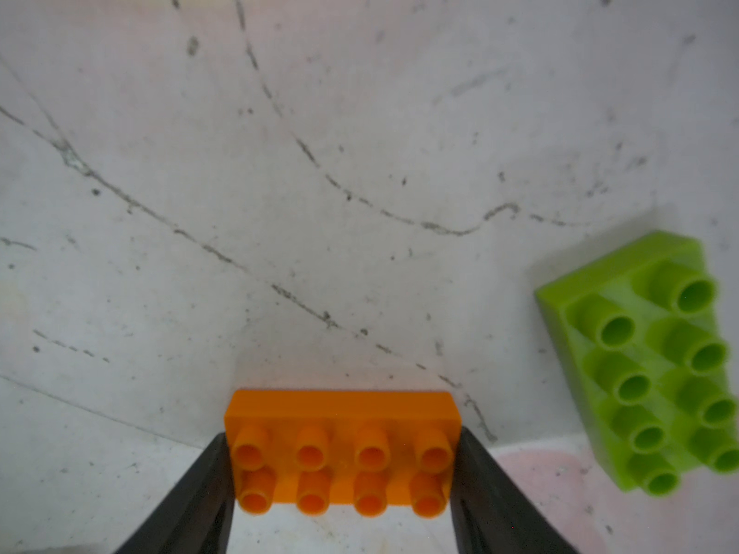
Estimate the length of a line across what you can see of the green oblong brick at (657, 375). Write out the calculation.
True size ≈ 6.4 cm
Edges: (611, 252), (693, 469)
Size in the image = √((693 − 611)² + (469 − 252)²) = 232 px
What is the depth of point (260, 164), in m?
0.07
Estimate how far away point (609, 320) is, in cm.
6.8
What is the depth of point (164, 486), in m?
0.11
